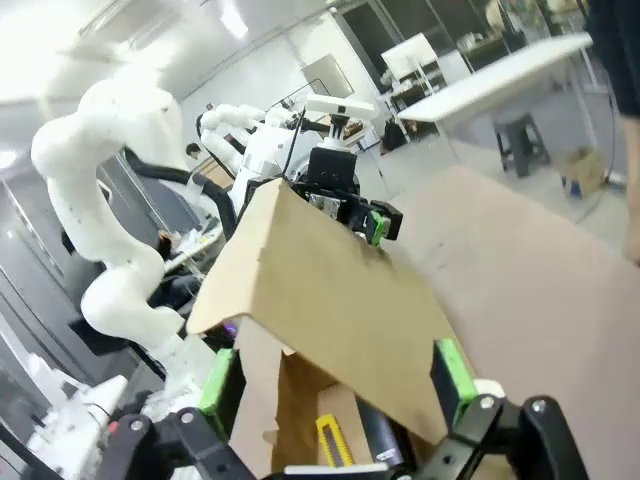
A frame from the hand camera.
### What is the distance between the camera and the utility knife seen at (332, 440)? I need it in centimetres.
36 centimeters

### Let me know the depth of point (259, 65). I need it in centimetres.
539 centimeters

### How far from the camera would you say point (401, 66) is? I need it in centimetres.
418 centimeters

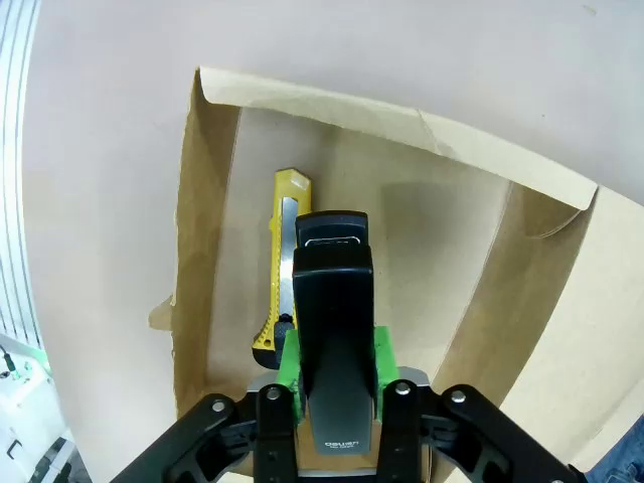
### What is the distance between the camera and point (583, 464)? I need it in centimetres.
24 centimeters

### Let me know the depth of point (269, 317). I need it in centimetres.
25 centimeters

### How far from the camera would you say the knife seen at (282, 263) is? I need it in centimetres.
24 centimeters

